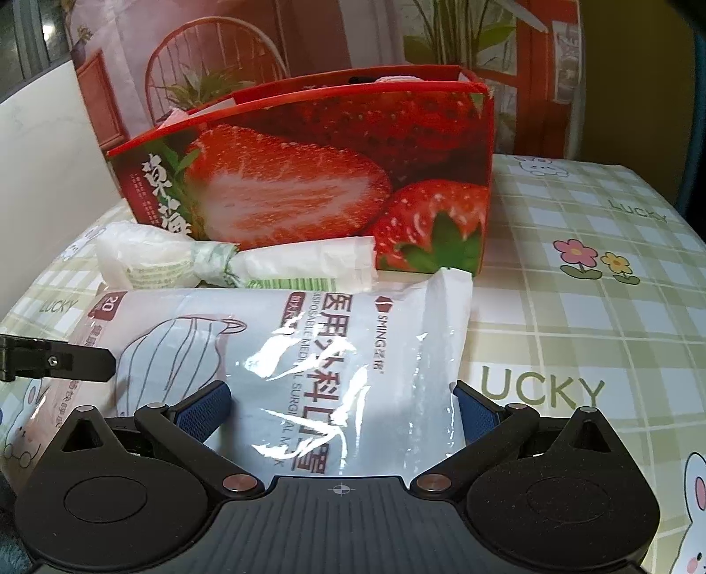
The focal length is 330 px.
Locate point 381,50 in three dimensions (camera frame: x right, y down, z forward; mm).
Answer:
(63, -438, 436)

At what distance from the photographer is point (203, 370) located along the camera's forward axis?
13.2 cm

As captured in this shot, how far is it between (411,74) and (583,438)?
1.283ft

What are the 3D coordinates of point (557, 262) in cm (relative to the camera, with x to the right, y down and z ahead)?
(17.2, -3.6, 22.6)

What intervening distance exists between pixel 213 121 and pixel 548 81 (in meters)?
0.52

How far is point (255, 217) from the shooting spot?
9.35 inches

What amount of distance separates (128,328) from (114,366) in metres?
0.02

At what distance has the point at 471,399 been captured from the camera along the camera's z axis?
0.11 metres

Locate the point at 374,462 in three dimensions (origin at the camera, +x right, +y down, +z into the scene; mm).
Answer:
(11, 58, 114)

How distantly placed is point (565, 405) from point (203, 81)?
0.77 meters

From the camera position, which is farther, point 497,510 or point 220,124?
point 220,124

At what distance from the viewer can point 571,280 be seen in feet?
0.69

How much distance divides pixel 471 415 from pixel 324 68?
1.958 ft

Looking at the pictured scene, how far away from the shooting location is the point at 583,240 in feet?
0.80

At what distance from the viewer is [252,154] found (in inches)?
7.87

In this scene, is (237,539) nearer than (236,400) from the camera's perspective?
Yes

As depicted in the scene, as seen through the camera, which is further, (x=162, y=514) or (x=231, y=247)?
(x=231, y=247)

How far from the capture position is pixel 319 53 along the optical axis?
17.85 inches

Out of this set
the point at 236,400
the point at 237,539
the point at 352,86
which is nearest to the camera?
the point at 237,539

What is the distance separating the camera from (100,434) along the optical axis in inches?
2.41

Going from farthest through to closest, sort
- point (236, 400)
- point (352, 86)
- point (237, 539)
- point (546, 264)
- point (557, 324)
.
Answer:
point (546, 264), point (557, 324), point (352, 86), point (236, 400), point (237, 539)

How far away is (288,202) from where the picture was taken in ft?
0.73

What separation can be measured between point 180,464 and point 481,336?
0.18 metres
